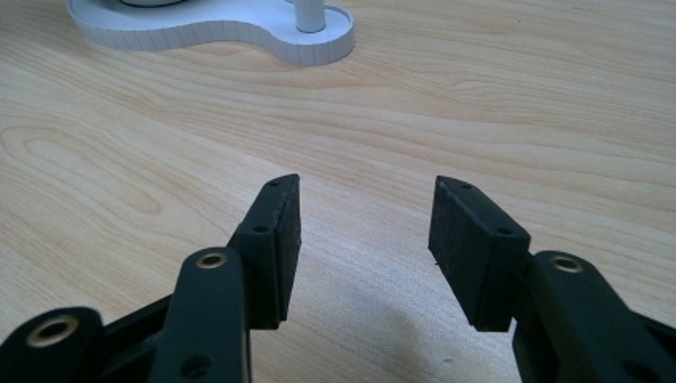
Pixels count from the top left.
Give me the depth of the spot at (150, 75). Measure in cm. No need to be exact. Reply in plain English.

The spot at (150, 75) sits 23 centimetres from the camera.

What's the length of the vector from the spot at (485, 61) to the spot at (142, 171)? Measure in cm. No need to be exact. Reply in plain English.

As the crow flies, the spot at (485, 61) to the spot at (142, 171) is 22 centimetres.

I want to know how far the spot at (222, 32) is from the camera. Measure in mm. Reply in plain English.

The spot at (222, 32) appears at a camera distance of 249 millimetres.

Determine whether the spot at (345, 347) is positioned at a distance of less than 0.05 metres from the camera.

No

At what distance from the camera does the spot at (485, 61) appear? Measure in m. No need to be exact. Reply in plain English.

From where the picture was taken, the spot at (485, 61) is about 0.23 metres away.

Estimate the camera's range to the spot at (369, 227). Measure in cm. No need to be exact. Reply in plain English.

The camera sees the spot at (369, 227) at a depth of 15 centimetres.

